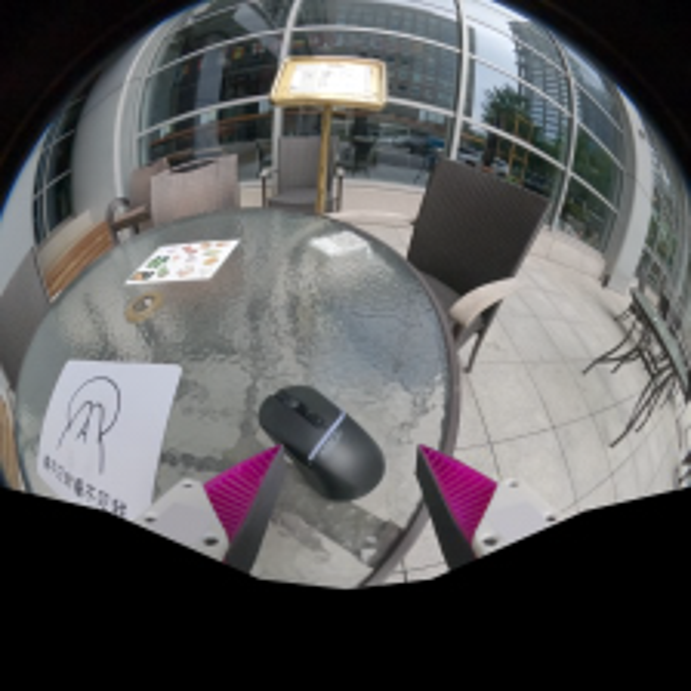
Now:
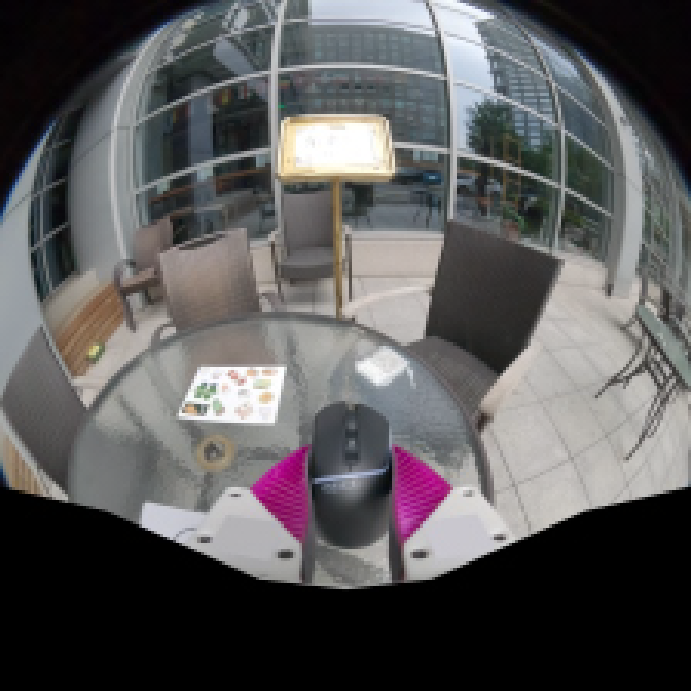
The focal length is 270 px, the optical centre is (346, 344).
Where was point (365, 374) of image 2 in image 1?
[319, 248]
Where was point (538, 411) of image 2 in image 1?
[520, 372]
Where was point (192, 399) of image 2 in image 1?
[143, 269]
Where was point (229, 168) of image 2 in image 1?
[233, 112]
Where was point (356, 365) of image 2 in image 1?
[312, 241]
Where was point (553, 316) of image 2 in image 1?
[545, 288]
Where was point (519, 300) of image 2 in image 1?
[505, 235]
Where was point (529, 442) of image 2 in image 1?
[508, 401]
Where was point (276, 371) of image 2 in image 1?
[228, 244]
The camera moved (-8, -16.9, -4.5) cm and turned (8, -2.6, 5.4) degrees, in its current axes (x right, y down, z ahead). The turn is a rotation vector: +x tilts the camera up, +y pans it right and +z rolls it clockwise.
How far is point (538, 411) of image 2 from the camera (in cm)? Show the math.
Same point in image 1: (520, 372)
Lens distortion: too large to triangulate
Estimated depth ≈ 130.4 cm
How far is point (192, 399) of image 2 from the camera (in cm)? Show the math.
Same point in image 1: (143, 269)
Lens distortion: too large to triangulate
Estimated depth ≈ 49.5 cm
